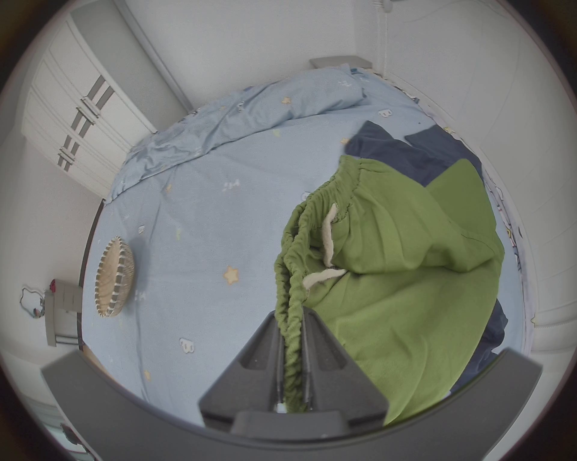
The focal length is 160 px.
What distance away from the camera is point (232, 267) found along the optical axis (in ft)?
1.01

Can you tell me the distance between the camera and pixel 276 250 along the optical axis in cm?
30.0

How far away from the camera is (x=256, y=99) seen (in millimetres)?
472

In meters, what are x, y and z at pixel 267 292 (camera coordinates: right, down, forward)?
(-0.039, 0.113, 0.275)

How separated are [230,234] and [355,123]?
1.575 feet

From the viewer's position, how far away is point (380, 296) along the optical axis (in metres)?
0.17

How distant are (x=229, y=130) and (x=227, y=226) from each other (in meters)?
0.37

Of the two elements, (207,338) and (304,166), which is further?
(304,166)

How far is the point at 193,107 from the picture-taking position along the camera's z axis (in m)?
1.09

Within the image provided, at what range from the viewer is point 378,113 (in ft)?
1.29

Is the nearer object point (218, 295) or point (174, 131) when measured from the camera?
point (218, 295)

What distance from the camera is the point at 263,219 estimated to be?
0.34 m

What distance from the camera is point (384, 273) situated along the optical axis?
0.563 feet

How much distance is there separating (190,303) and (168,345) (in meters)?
0.14

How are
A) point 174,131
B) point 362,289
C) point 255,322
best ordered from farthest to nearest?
point 174,131, point 255,322, point 362,289

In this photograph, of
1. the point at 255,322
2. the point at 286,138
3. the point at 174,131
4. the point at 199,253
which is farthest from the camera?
the point at 174,131

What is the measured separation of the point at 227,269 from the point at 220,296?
0.06 meters

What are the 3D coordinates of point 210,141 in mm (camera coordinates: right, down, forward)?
(-285, -327, 487)

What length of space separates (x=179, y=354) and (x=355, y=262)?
1.376ft

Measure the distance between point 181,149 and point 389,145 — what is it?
2.350 feet

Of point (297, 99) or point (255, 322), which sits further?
point (297, 99)

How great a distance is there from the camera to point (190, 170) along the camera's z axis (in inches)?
19.02

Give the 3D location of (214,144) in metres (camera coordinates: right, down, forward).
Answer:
(-0.264, -0.310, 0.485)
